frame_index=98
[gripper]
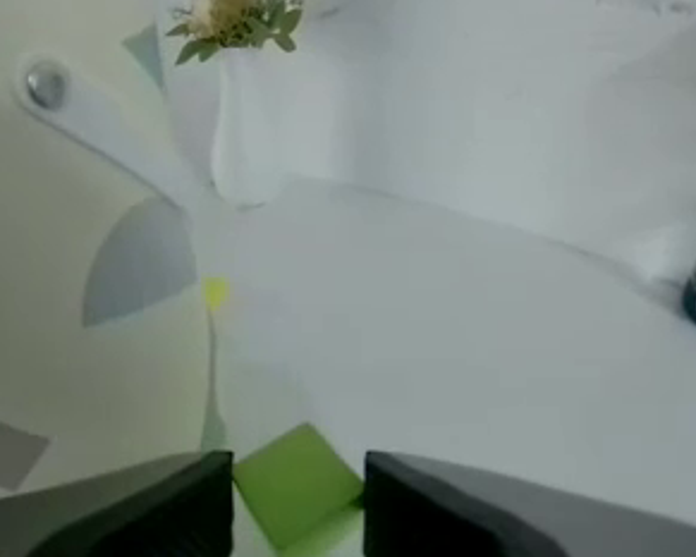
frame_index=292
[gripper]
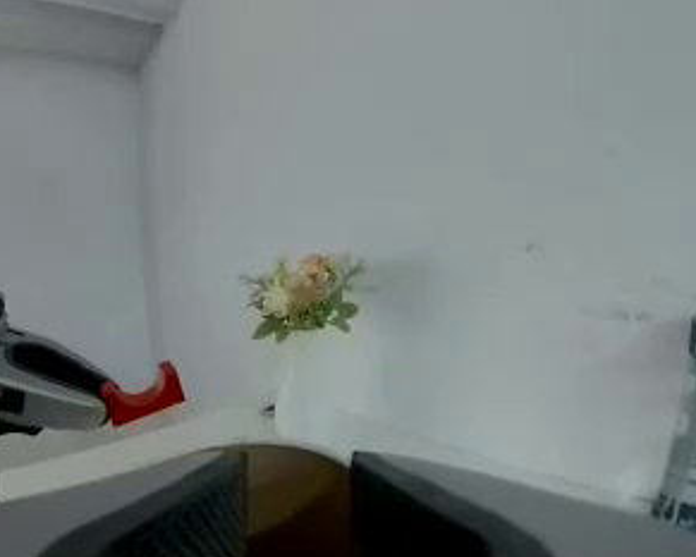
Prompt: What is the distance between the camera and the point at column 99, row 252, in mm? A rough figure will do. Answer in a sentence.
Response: The z-distance from the camera to the point at column 99, row 252 is 1347 mm.

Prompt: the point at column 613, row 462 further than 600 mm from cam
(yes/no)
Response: No.

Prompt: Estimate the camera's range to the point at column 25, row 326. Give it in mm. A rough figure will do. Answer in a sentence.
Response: The estimated depth of the point at column 25, row 326 from the camera is 1116 mm.

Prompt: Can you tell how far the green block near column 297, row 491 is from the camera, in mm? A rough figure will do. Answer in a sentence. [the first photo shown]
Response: Seen from the camera, the green block near column 297, row 491 lies at a depth of 97 mm.

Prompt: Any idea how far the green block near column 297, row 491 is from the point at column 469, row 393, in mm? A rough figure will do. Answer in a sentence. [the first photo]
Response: The Euclidean distance from the green block near column 297, row 491 to the point at column 469, row 393 measures 131 mm.

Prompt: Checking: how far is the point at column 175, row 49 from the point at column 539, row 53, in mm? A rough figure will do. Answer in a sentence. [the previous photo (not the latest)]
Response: Going straight from the point at column 175, row 49 to the point at column 539, row 53 covers 880 mm.

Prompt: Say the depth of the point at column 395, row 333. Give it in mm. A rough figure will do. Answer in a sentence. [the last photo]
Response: The distance from the camera to the point at column 395, row 333 comes out to 608 mm.

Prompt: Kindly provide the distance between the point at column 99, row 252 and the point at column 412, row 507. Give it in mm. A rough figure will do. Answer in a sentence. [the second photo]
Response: Measured in 3D, the distance from the point at column 99, row 252 to the point at column 412, row 507 is 1684 mm.

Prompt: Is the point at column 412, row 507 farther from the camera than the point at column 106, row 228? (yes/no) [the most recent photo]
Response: No.

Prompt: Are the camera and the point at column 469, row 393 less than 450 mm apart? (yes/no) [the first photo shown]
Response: Yes.

